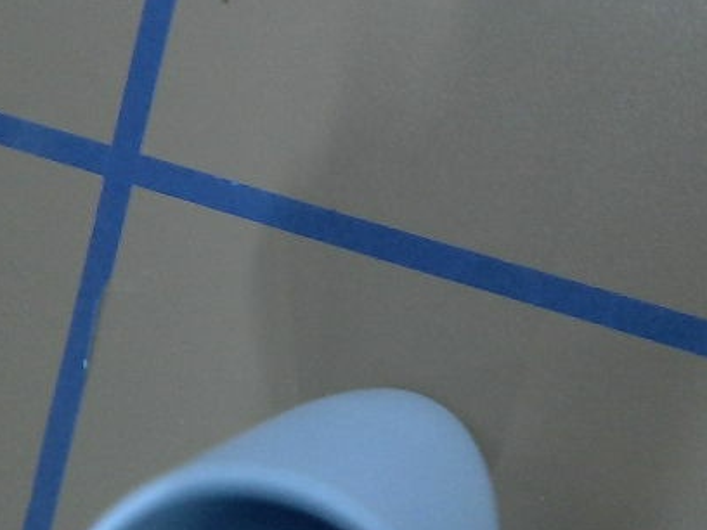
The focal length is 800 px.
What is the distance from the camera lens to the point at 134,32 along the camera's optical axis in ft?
0.897

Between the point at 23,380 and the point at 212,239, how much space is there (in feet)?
0.296

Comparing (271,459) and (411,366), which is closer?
(271,459)

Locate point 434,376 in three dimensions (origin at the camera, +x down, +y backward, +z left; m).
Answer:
(0.035, -0.255, -0.026)

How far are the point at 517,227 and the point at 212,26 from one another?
0.121 meters

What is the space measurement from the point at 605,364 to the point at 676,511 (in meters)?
0.048

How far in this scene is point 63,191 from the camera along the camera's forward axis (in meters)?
0.286

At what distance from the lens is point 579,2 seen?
23.2 cm

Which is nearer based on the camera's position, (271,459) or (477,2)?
(271,459)

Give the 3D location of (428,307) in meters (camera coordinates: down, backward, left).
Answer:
(0.013, -0.253, -0.024)

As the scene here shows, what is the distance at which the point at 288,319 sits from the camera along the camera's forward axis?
0.876 feet

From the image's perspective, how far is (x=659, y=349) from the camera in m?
0.234

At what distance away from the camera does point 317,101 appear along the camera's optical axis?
10.14 inches

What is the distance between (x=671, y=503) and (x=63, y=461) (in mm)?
205

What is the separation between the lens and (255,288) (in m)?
0.269

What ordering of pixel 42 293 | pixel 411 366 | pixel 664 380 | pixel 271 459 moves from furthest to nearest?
pixel 42 293 → pixel 411 366 → pixel 664 380 → pixel 271 459

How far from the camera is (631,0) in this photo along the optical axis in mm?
228

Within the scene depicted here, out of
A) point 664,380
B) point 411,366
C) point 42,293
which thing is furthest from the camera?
point 42,293

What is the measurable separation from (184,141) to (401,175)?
2.97 inches

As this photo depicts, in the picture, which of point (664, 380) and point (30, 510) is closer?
point (664, 380)

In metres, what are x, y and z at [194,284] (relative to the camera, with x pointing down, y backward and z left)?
(0.007, -0.275, 0.053)

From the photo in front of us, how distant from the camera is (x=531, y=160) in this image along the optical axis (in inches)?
9.46

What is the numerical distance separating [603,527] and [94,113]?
0.215 m
